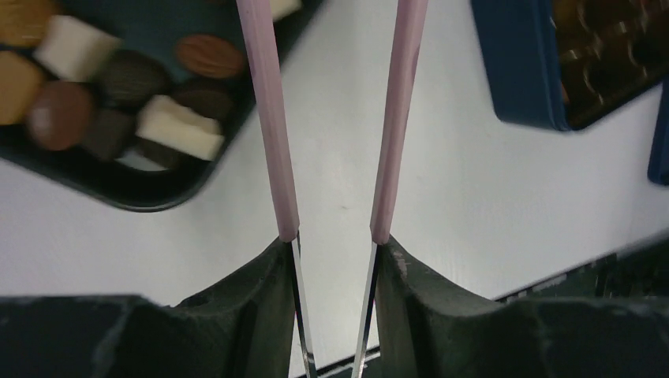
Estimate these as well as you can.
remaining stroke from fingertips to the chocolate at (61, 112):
2.1 inches
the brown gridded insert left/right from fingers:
7.4 inches right
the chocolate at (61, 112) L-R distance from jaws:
5.2 inches left
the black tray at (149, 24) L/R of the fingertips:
Left
